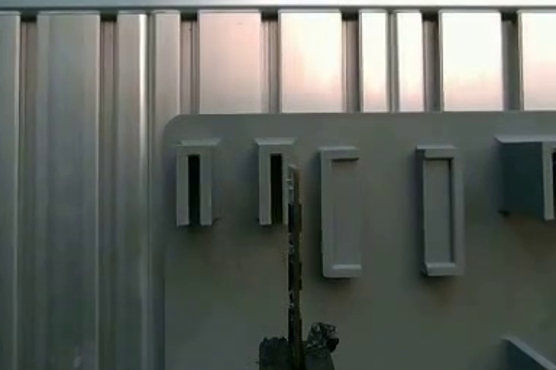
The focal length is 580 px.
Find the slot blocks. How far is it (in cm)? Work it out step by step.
Location: (338, 214)
Opposite edges: (339, 146), (342, 278)
Apparent size = √((342 − 339)² + (278 − 146)²) = 132 px
Real size ≈ 5.9 cm
Depth = focal length × real size / apparent size = 580 × 5.9 / 132 = 25.9 cm
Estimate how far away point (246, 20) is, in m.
0.280
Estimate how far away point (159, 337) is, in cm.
27.3
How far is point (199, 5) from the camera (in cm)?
28.1
